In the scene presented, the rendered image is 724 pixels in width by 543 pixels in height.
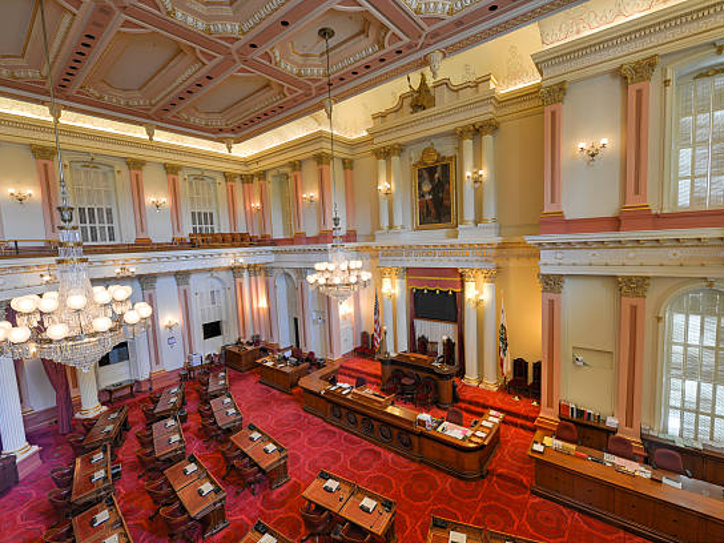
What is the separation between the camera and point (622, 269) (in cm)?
638

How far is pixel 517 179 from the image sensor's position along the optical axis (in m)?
9.03

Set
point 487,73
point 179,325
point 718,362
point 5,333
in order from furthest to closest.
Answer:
point 179,325 > point 487,73 > point 718,362 > point 5,333

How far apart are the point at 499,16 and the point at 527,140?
5.07 metres

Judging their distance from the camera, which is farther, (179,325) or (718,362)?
(179,325)

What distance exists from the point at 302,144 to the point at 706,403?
13.3 meters

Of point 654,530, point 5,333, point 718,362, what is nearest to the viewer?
point 5,333

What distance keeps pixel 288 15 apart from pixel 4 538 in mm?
9619

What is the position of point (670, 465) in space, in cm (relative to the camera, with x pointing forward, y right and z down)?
(542, 533, 335)

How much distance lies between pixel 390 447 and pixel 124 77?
9.35 m

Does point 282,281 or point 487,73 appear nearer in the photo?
point 487,73

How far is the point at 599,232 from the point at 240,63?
24.9 feet

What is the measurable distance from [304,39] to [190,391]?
36.2 ft

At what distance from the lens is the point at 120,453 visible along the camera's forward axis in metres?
8.07

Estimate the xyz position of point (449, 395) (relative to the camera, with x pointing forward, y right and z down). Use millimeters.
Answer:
(8982, 2450, 3483)

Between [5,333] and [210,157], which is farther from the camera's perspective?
[210,157]

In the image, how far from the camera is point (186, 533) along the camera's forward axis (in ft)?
17.5

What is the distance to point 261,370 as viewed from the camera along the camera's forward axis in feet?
37.8

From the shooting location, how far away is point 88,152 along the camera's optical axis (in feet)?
35.4

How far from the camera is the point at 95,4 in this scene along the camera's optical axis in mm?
4121

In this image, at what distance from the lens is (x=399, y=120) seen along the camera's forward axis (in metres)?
10.5

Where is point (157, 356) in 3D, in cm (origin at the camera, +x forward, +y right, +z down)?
(1207, -742, 308)

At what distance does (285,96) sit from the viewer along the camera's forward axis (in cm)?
683
